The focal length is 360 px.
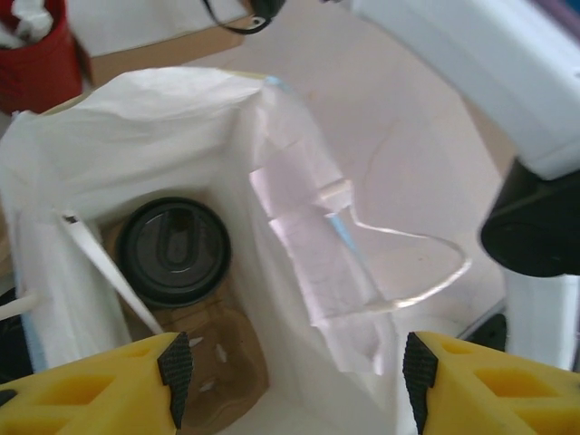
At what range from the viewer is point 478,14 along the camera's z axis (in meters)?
0.19

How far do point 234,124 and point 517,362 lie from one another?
0.618 ft

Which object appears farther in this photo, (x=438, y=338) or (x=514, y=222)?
(x=514, y=222)

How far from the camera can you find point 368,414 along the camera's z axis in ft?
0.65

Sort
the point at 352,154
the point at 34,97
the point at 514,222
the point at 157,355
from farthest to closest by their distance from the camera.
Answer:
the point at 352,154 → the point at 34,97 → the point at 514,222 → the point at 157,355

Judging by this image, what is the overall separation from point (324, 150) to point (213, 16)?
1.076ft

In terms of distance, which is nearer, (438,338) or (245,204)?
(438,338)

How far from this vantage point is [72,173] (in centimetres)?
20.3

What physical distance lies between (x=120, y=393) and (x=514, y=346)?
16.64 inches

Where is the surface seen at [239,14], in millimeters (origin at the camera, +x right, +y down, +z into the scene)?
(-64, -253, 444)

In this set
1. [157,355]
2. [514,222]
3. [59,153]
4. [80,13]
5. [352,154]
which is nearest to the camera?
[157,355]

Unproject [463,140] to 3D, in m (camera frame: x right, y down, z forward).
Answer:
(0.310, -0.138, 0.636)

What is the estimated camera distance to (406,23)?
0.21 m

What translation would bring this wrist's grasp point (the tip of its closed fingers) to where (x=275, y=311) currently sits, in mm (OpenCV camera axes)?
(-13, 41, 192)

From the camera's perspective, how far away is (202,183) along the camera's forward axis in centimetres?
30.2

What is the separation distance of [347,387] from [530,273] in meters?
0.17

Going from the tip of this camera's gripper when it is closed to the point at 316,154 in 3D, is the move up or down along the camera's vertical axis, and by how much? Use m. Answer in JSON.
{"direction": "up", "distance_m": 0.067}

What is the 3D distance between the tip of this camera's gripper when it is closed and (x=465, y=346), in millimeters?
41

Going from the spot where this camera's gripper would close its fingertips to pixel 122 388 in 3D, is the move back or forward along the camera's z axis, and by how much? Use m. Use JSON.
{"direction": "back", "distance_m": 0.029}

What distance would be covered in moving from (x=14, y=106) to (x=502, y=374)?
0.43 meters

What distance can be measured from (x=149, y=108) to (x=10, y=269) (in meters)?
0.22

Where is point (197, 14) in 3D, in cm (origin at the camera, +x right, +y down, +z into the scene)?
(-11.1, -24.1, 42.1)

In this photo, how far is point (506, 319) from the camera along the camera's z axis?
21.67 inches

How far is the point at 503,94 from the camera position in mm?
205

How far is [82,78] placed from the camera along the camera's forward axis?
396mm

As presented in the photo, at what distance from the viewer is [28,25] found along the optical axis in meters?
0.26

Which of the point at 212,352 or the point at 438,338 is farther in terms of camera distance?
the point at 212,352
